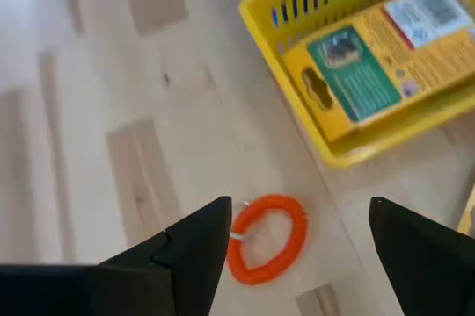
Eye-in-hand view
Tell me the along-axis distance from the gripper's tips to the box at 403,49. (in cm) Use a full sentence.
The forward distance from the fingertips along the gripper's axis to the box at 403,49 is 9.2 centimetres.

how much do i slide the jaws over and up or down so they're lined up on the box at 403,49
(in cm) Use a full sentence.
The sideways and vertical offset from the gripper's axis to the box at 403,49 is 6.9 centimetres right and 5.7 centimetres up.

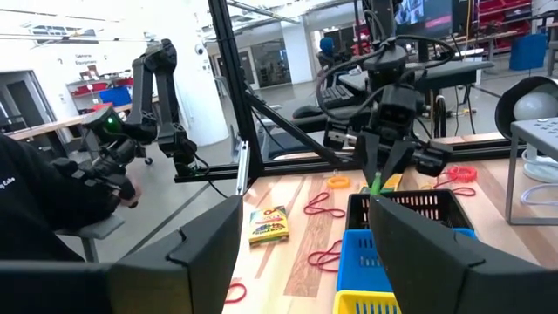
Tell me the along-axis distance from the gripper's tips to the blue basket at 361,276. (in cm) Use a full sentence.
The forward distance from the fingertips along the gripper's axis to the blue basket at 361,276 is 20.0 centimetres.

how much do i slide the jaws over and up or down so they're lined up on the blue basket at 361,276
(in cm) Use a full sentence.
The sideways and vertical offset from the gripper's axis to the blue basket at 361,276 is 9.8 centimetres right and 22.2 centimetres down.

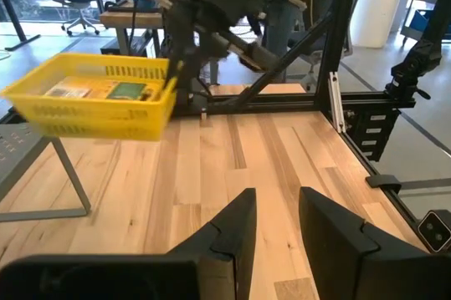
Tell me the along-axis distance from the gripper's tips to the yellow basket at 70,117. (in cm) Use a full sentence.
The forward distance from the fingertips along the gripper's axis to the yellow basket at 70,117 is 16.0 centimetres.

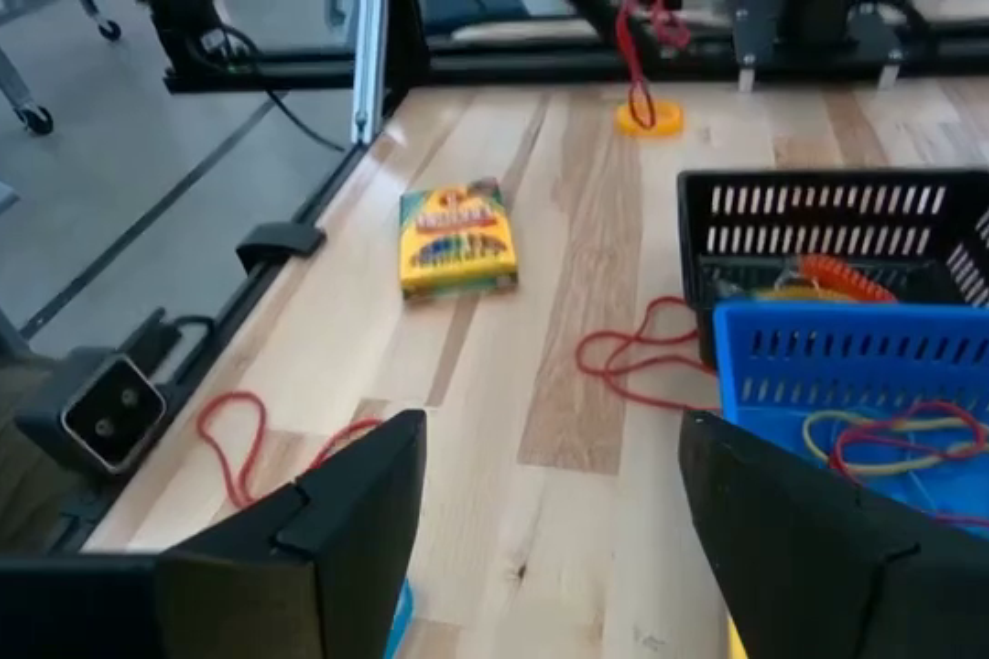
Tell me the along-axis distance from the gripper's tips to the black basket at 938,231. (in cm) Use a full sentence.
The forward distance from the fingertips along the gripper's axis to the black basket at 938,231 is 21.7 centimetres.

